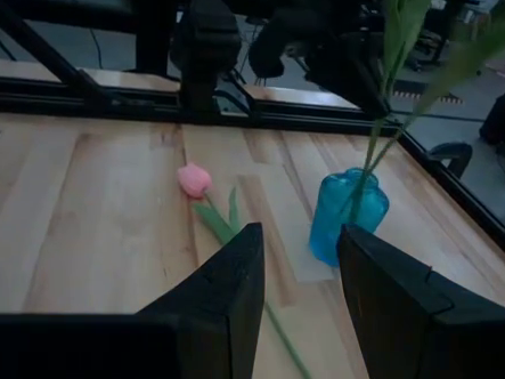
Viewed from the camera, which direction does the blue vase at <339, 185> move if it trades places with the broad green leaf at <210, 215>: left or right?
Left.

If I flick the blue vase at <339, 185> sideways toward whichever left-or-right border of the image is closest, does it go right or left?
Right.

